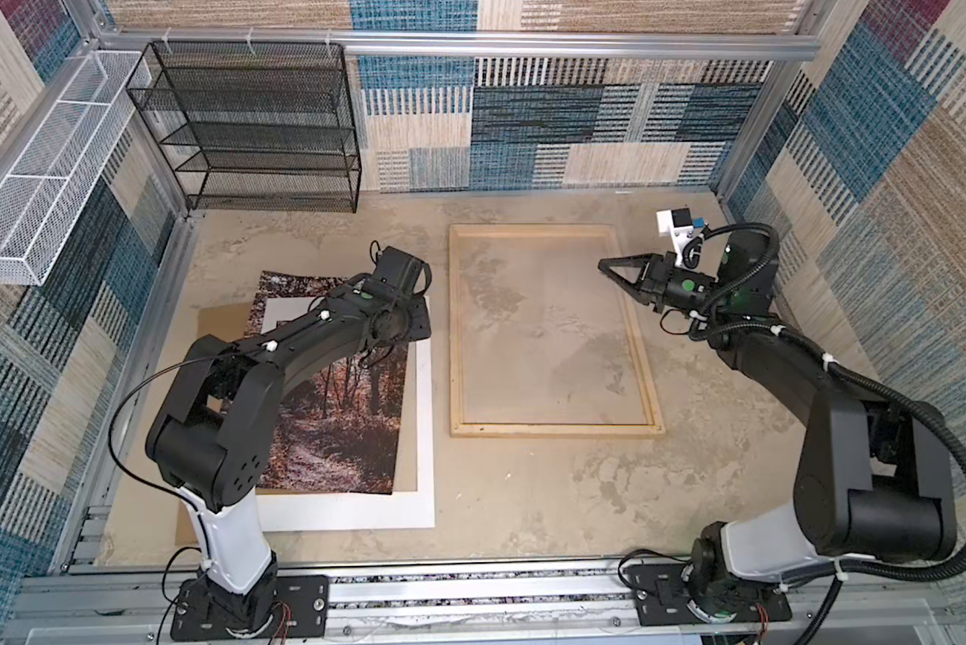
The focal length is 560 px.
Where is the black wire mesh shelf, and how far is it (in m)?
(246, 126), 1.127 m
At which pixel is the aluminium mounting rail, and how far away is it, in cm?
(407, 627), 73.8 cm
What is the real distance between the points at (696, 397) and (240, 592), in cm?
73.7
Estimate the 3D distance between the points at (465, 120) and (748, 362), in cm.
69.5
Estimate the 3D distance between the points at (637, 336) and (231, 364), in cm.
72.2
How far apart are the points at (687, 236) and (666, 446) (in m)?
0.336
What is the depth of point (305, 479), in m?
0.848
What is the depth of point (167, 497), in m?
0.842
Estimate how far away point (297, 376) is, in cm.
57.0
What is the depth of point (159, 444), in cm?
49.4
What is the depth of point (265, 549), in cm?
64.6
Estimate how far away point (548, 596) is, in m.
0.771
